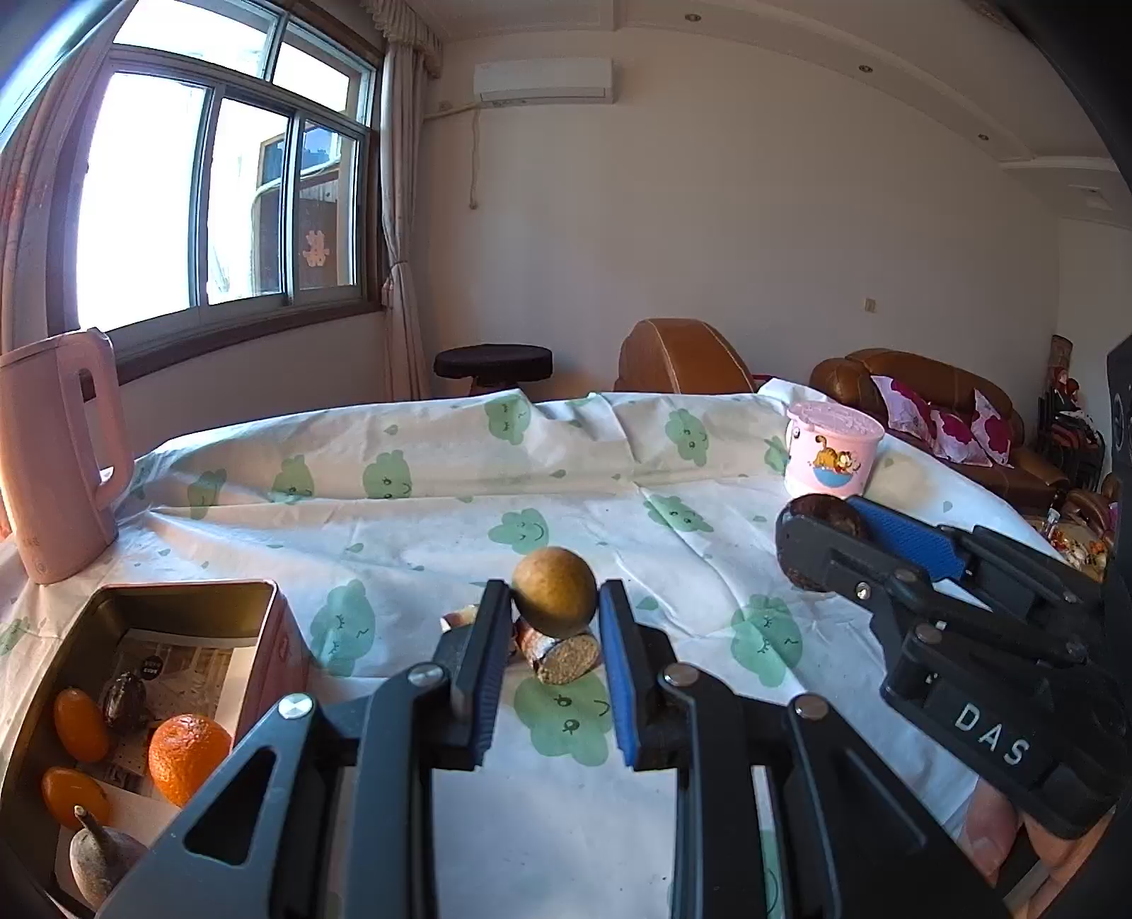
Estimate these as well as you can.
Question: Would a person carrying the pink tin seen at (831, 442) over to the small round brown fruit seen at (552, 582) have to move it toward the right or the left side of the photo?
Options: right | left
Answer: left

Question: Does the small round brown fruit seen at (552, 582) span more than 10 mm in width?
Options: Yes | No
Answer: Yes

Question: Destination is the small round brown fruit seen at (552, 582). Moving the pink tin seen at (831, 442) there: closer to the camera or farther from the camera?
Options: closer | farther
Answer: closer

